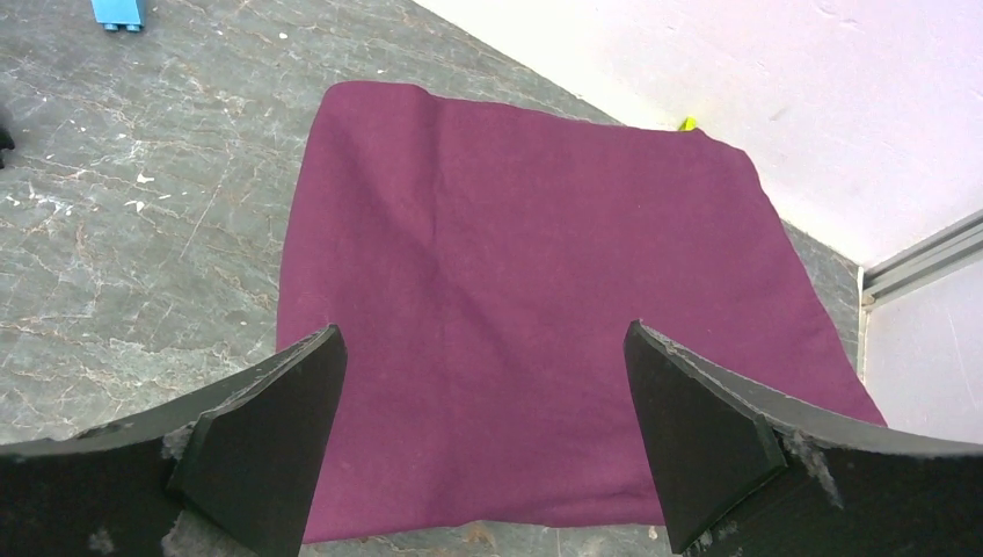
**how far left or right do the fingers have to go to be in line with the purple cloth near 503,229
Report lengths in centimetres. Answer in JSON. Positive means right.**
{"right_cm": 1.2}

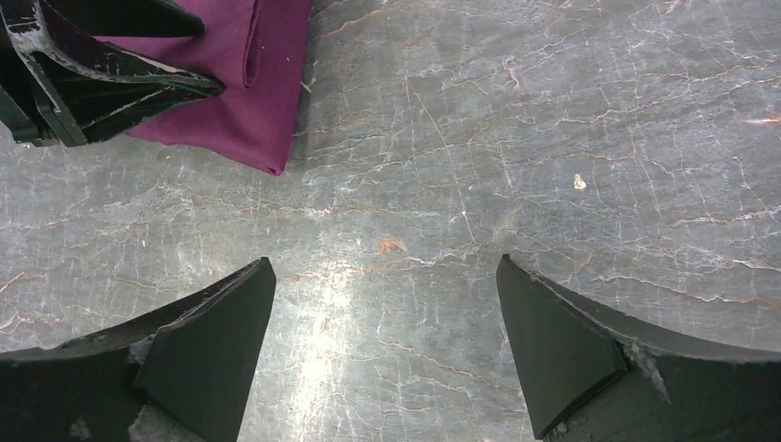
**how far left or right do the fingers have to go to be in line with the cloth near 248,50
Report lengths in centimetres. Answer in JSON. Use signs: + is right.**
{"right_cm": -8.0}

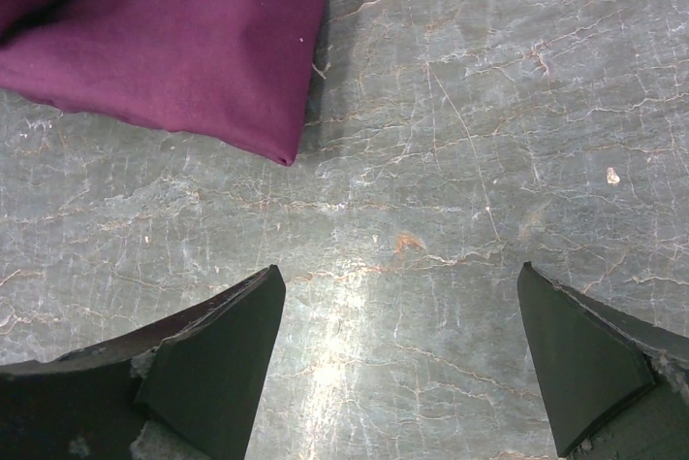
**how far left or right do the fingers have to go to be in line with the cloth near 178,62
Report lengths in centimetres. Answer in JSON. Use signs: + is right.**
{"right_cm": -12.9}

